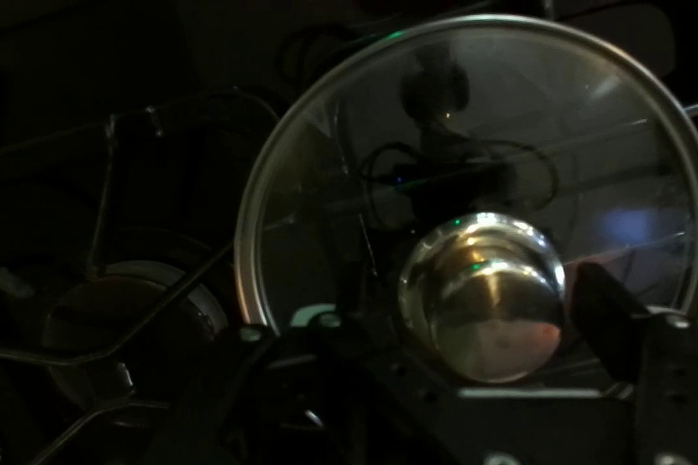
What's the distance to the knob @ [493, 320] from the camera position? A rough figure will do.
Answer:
0.15 m
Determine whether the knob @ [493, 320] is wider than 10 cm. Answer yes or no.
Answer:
no
